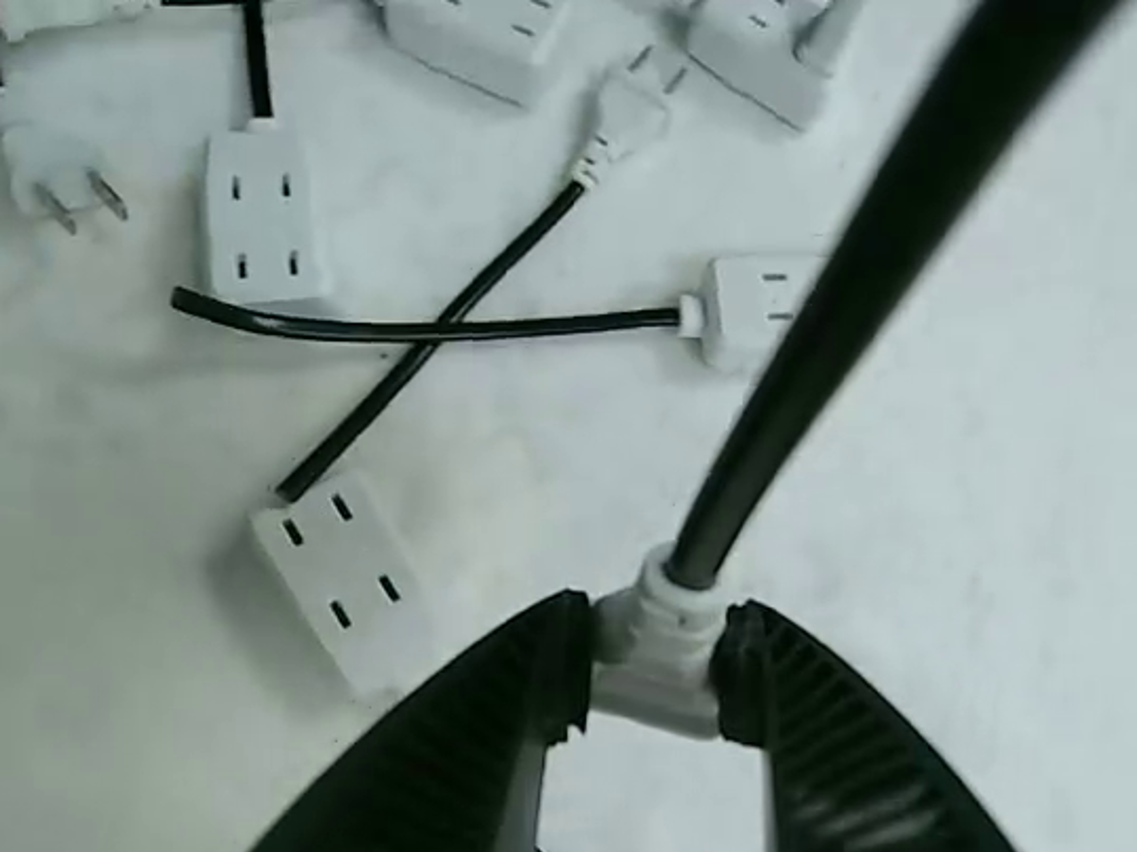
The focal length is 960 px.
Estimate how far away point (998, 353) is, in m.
0.293
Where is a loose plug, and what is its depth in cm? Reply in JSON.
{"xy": [53, 182], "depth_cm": 24.1}
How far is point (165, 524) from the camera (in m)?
0.234
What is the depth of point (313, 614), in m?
0.230
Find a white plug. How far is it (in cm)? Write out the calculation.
Location: (659, 671)
Opposite edges: (597, 633), (715, 643)
Size in the image = sqrt((715 - 597)^2 + (643 - 633)^2) = 118 px
True size ≈ 1.6 cm
Depth = focal length * true size / size in the image = 960 * 1.6 / 118 = 13.0 cm
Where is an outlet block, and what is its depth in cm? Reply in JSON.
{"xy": [340, 576], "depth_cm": 23.4}
